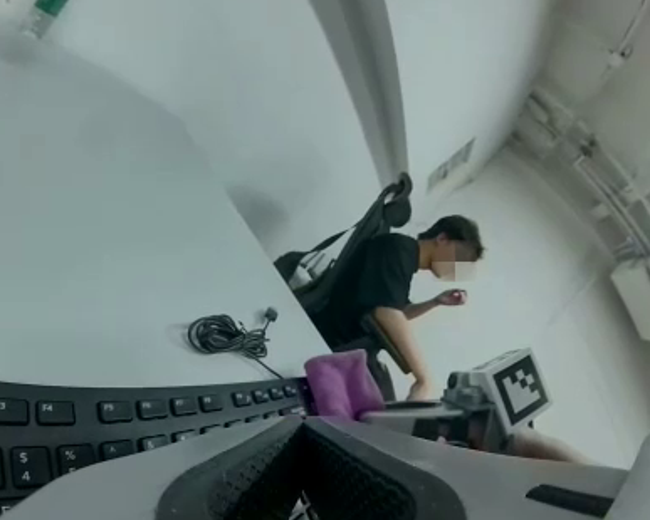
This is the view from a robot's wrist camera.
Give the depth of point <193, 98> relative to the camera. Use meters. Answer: 0.671 m
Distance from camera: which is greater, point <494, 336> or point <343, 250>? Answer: point <494, 336>
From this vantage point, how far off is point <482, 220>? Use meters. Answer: 2.555 m
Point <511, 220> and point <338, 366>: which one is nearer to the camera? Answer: point <338, 366>
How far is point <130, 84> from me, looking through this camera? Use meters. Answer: 0.510 m
